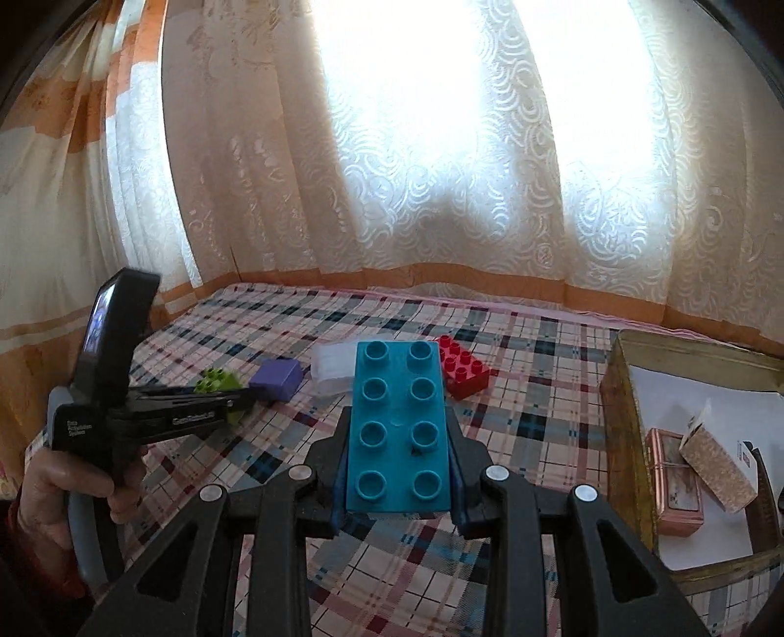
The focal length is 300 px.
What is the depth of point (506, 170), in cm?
26.9
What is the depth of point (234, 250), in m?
0.523
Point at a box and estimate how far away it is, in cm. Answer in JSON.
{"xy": [631, 440], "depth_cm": 12.3}
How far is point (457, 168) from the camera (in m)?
0.318
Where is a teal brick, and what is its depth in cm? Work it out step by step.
Location: (398, 425)
Endpoints: (350, 426), (446, 427)
Span in pixels = sqrt((446 - 350)^2 + (427 - 426)^2) = 96 px
Physical span: about 3.1 cm
Distance = focal length * physical span / span in pixels = 300 * 3.1 / 96 = 9.7 cm
